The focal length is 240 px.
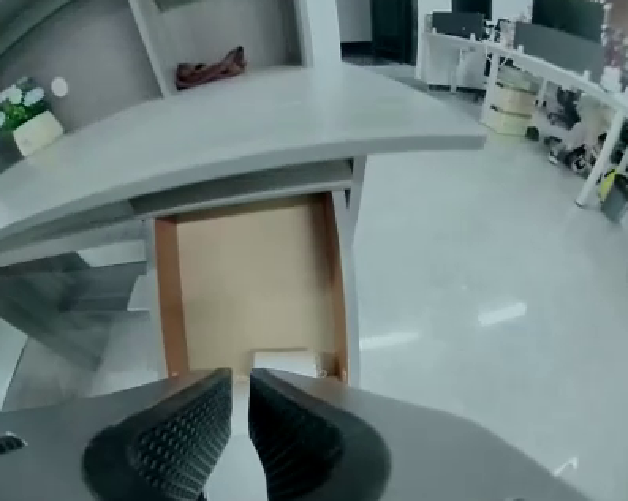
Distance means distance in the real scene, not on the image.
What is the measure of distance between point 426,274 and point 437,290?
0.074 metres

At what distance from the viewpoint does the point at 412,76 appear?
256.6 centimetres

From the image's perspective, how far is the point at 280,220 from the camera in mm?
256

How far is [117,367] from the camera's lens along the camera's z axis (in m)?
0.644

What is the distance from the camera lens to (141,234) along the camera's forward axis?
19.7 cm

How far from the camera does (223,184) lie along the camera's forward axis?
0.601 ft

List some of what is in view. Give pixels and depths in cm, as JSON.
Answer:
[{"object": "desk drawer", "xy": [252, 283], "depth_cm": 24.7}]

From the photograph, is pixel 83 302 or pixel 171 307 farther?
pixel 83 302

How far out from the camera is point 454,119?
156mm

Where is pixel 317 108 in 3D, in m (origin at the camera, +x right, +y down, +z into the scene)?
(0.007, -0.112, 0.176)

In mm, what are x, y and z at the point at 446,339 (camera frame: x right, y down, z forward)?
(448, 284, 757)

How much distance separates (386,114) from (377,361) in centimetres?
71.9

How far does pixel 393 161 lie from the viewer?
1.464m

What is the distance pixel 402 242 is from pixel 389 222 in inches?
5.02

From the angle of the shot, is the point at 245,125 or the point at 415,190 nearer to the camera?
the point at 245,125

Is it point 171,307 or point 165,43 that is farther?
point 165,43

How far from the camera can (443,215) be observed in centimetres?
113.2

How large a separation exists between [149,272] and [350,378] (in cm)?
22.1
